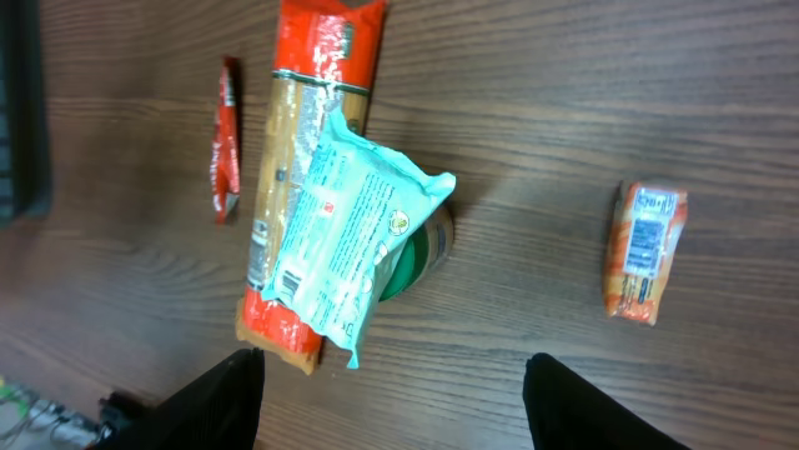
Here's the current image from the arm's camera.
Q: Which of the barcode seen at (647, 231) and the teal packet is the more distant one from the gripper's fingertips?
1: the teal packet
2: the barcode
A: 2
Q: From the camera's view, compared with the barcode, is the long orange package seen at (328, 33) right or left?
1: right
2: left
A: 2
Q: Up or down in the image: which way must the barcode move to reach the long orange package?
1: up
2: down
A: 1
